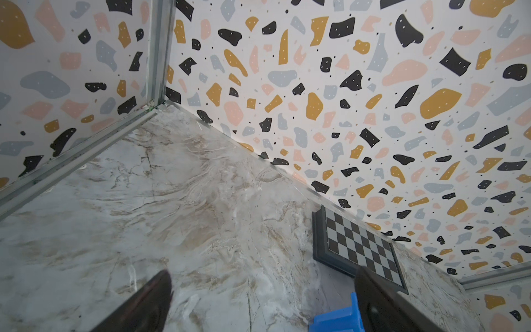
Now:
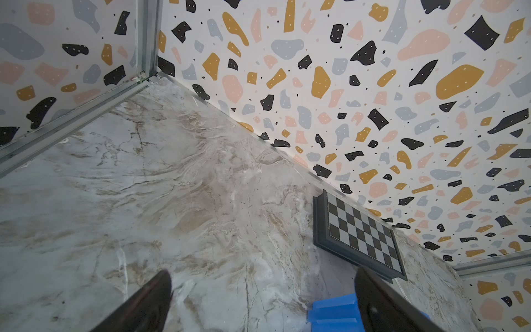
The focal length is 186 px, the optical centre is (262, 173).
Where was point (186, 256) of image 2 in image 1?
[191, 272]
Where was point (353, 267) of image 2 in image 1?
[353, 281]
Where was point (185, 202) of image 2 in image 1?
[190, 220]
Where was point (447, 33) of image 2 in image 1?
[424, 62]
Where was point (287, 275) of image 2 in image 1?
[288, 289]
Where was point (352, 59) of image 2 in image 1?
[341, 85]
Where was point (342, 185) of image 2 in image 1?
[340, 200]
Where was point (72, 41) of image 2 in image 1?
[93, 80]
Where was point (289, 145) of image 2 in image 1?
[287, 163]
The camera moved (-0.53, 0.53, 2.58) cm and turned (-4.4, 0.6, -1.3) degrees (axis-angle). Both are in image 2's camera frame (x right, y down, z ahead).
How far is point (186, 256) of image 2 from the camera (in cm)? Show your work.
In image 1: (191, 272)
Lens distortion: small, but non-square pixels can throw off triangulation
Depth by eye ≈ 27.0 cm
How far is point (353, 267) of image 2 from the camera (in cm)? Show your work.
In image 1: (353, 281)
Lens distortion: small, but non-square pixels can throw off triangulation
Depth by eye ≈ 42.4 cm
